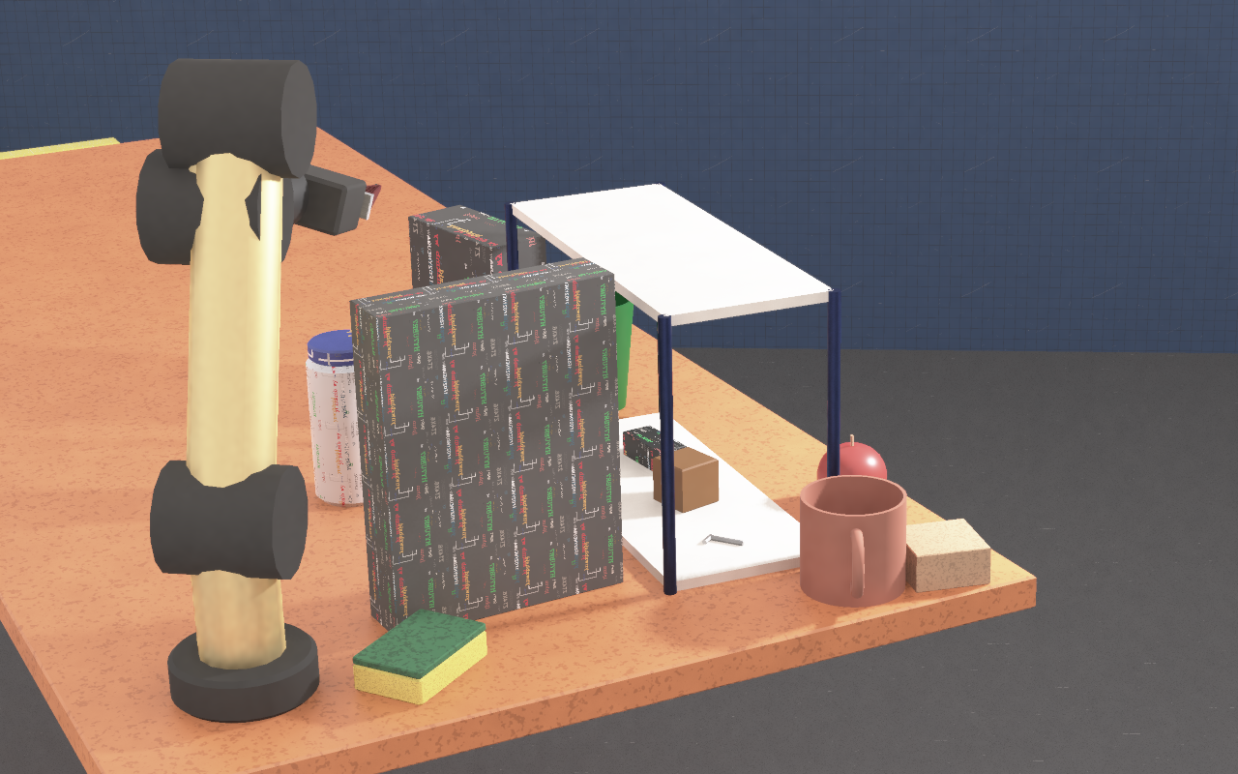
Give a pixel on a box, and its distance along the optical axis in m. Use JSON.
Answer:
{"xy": [489, 441], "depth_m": 1.917}

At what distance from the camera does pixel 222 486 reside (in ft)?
5.81

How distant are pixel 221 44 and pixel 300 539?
11.868 ft

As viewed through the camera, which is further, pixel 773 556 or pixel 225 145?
pixel 773 556

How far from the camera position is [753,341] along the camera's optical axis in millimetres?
5380

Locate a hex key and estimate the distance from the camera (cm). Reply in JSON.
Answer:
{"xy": [722, 540], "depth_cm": 207.1}

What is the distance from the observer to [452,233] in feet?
7.72

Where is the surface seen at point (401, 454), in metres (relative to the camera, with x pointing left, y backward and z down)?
(0.172, -1.882, 0.053)

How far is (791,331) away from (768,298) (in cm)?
341.9

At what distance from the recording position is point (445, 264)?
2.38 m

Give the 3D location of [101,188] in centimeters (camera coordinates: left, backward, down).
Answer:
(71.3, -327.7, -27.4)

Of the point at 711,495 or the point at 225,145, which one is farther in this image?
the point at 711,495

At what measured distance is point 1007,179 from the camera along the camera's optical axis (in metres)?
5.19

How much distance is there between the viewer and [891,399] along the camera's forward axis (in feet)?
16.59

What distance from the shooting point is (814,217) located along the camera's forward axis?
17.271ft

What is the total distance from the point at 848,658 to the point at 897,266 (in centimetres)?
155.4

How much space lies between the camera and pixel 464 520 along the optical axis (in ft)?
6.33

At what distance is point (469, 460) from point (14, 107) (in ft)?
12.29

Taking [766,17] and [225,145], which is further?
[766,17]
